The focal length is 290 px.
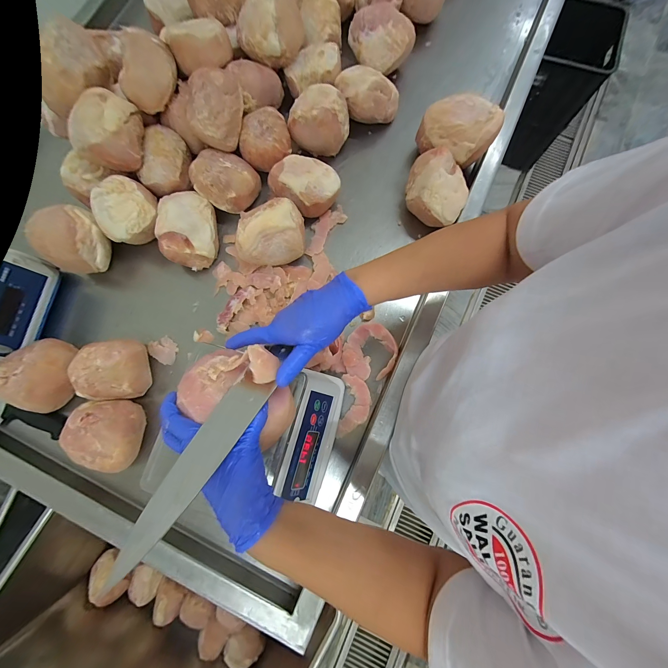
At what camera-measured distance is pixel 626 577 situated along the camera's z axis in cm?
13.5

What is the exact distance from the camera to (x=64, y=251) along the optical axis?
0.521m

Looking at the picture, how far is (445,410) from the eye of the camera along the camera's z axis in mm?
282

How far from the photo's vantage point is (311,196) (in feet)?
1.839

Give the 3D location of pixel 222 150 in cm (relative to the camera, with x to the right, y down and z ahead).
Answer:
(-23.3, -38.2, 59.6)

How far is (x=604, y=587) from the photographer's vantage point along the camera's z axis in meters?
0.139

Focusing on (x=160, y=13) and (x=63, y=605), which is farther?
(x=63, y=605)

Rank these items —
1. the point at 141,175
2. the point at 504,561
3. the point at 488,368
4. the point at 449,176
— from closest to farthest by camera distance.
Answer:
the point at 504,561
the point at 488,368
the point at 449,176
the point at 141,175

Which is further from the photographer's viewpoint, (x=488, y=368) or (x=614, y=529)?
(x=488, y=368)

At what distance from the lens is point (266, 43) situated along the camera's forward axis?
0.580m

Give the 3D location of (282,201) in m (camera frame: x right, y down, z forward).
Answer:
(-0.094, -0.242, 0.523)

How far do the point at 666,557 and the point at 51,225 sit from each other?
0.801 meters

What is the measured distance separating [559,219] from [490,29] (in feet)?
2.768

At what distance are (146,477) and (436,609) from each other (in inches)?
14.56

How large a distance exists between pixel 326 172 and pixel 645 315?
558 mm

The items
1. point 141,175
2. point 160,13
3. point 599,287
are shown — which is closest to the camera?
point 599,287

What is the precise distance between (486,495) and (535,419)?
0.214 ft

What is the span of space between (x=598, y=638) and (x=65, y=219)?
2.644 ft

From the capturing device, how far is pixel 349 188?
624 mm

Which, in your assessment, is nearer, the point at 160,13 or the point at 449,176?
the point at 449,176

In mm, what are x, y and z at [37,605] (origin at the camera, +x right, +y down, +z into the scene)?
(-881, 806, 851)

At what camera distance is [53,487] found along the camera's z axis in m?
0.486

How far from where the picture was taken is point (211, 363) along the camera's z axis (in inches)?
12.85
